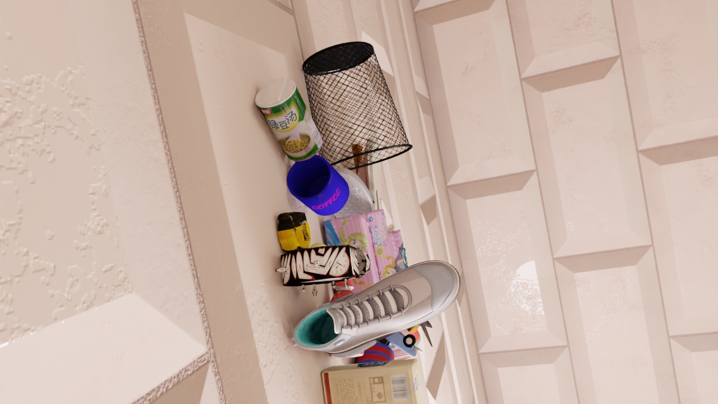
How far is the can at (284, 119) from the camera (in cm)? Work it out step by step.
Opposite edges: (269, 82), (310, 157)
Actual size across the view ≈ 13.5 cm
Size in the image = √((310 − 269)² + (157 − 82)²) = 85 px
Focal length ≈ 510 px
Distance = focal length × actual size / size in the image = 510 × 13.5 / 85 = 81.0 cm
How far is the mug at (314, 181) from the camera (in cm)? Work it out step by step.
Opposite edges: (294, 163), (341, 209)
Actual size across the view ≈ 11.2 cm
Size in the image = √((341 − 294)² + (209 − 163)²) = 66 px
Distance = focal length × actual size / size in the image = 510 × 11.2 / 66 = 86.5 cm
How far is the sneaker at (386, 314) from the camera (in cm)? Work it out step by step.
Opposite edges: (297, 346), (459, 273)
Actual size across the view ≈ 26.6 cm
Size in the image = √((459 − 297)² + (346 − 273)²) = 178 px
Distance = focal length × actual size / size in the image = 510 × 26.6 / 178 = 76.2 cm
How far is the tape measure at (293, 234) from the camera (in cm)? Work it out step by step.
Opposite edges: (293, 211), (293, 250)
Actual size across the view ≈ 6.0 cm
Size in the image = 250 − 211 = 39 px
Distance = focal length × actual size / size in the image = 510 × 6.0 / 39 = 78.5 cm
